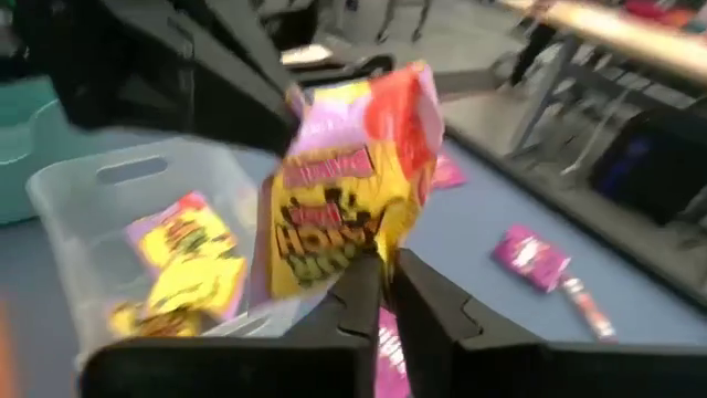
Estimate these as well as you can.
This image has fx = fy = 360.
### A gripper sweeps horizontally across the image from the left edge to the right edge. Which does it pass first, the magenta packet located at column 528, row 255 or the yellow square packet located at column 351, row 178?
The yellow square packet

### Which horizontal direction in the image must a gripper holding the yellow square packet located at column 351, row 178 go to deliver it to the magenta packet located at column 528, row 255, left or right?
Right

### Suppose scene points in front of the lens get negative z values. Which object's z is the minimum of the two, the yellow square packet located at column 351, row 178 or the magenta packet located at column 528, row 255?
The magenta packet

